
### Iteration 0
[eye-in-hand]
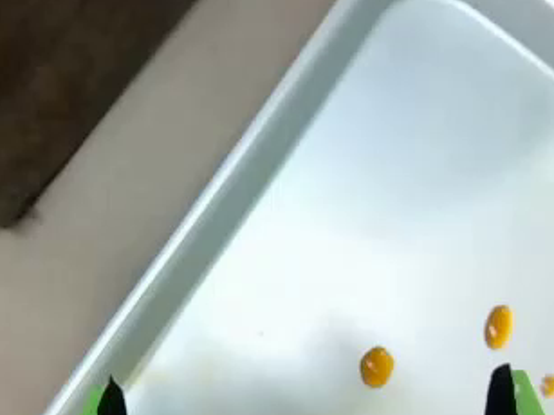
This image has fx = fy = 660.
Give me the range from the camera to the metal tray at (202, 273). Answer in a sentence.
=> That's 242 millimeters.
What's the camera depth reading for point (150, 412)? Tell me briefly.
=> About 233 millimeters.
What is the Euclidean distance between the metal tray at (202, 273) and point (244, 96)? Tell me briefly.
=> 71 millimeters

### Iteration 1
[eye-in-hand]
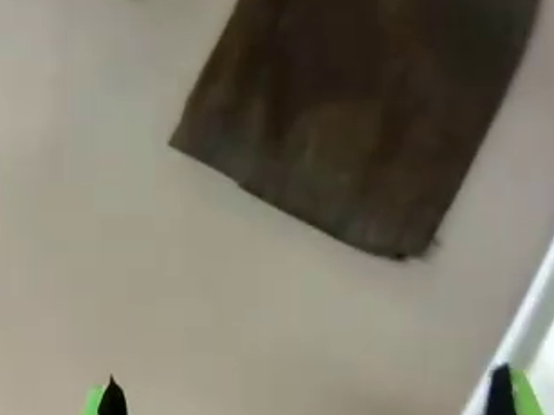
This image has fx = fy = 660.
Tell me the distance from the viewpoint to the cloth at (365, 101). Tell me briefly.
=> 327 millimeters from the camera.
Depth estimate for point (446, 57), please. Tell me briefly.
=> 317 millimeters from the camera.
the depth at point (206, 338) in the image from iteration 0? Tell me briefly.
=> Maybe 240 millimeters.
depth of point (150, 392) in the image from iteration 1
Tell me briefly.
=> 351 millimeters.
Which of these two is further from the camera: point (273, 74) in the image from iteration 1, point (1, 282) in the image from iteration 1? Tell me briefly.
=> Point (1, 282) in the image from iteration 1, by depth.
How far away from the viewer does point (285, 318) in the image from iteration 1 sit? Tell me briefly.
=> Estimated at 331 millimeters.
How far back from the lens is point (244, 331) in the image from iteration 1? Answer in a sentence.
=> It's about 338 millimeters away.
